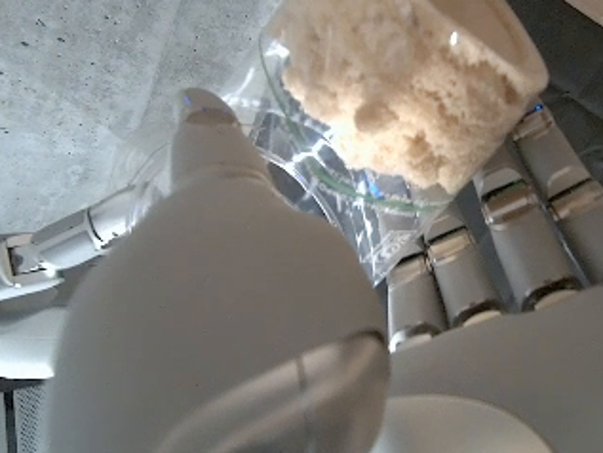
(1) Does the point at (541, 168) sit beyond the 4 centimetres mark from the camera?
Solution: Yes
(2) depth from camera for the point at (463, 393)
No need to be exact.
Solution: Roughly 6 centimetres
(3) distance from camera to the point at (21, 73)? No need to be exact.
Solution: Roughly 96 centimetres
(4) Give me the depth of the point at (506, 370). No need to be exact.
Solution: Roughly 6 centimetres
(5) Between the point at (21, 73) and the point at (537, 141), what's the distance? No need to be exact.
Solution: Roughly 107 centimetres
